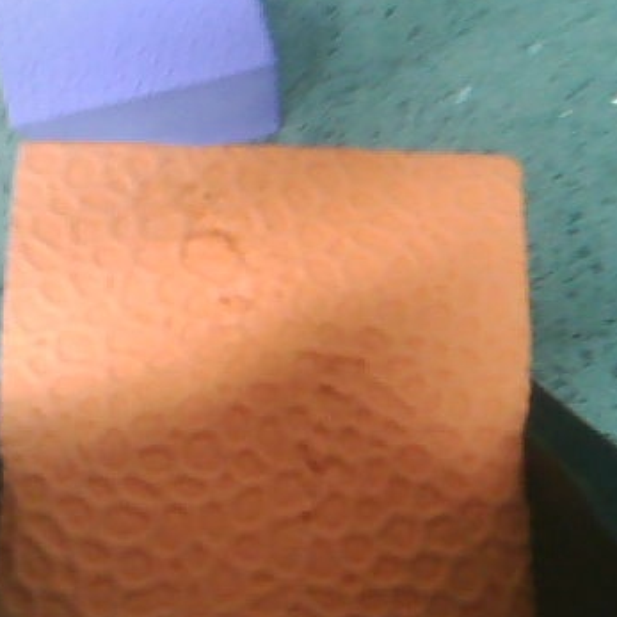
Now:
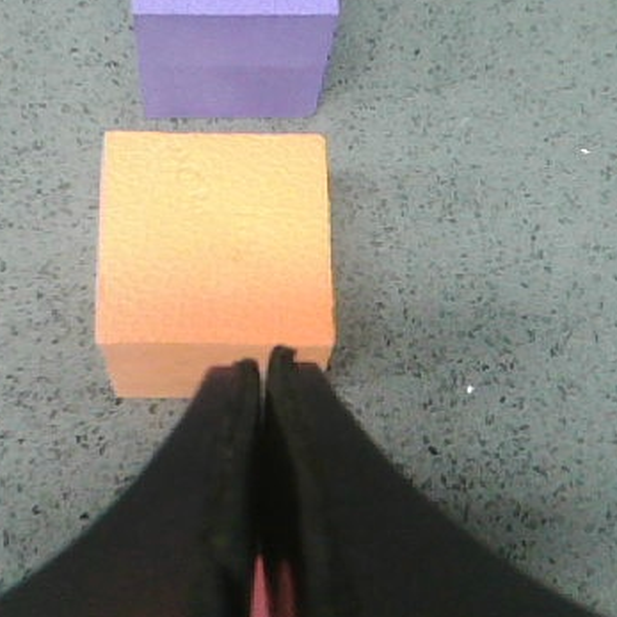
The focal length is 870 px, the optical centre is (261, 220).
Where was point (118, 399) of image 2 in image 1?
hidden
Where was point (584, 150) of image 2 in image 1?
[616, 100]
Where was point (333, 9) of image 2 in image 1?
[265, 58]
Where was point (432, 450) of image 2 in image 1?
hidden
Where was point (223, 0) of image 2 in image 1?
[121, 82]
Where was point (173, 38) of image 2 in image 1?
[74, 132]
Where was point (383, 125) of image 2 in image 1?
[365, 123]
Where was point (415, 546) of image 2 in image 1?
on the gripper
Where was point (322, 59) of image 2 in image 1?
[269, 97]
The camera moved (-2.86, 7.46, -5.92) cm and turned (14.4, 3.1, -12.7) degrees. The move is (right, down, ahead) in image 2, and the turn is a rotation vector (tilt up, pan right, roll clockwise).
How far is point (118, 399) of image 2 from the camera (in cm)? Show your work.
Same point in image 1: hidden, so can't triangulate
Depth: about 26.6 cm
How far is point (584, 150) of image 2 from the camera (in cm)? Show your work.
Same point in image 1: (616, 100)
Lens distortion: small
With the camera's turn undone = (616, 100) rotated by (-14.4, -3.1, 12.7) degrees = (558, 393)
Shift in y = 393 - 150 = 243 px
Pixels from centre = 393 - 220 = 173 px
Depth = (focal length * move down - pixels from centre * move ahead) / shift = (870 * 7.46 - 173 * (-5.92)) / 243 = (6490.2 - (-1024.16)) / 243 = 7514.36 / 243 = 30.9 cm
